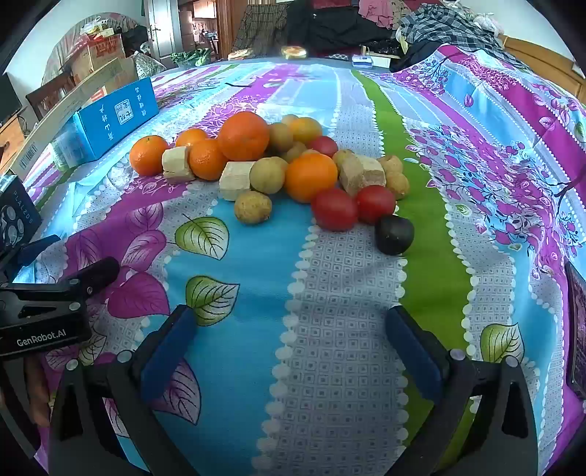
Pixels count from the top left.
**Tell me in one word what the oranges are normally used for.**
Eating

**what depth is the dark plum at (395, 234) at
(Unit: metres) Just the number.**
0.121

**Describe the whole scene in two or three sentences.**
A pile of oranges, small red and dark fruits, brownish-green round items and pale wooden blocks sits on a bed or similar surface covered with a colorful blue, purple, green and grey patterned cloth. Black gripper jaws reach in from the bottom of the view. Boxes are at the left, and dark and patterned fabrics are heaped in the background.

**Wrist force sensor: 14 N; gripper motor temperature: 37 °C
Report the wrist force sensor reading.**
The wrist force sensor reads 14 N.

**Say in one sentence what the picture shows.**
The picture shows a black gripper facing a group of fruits and wooden blocks on a brightly patterned cloth.

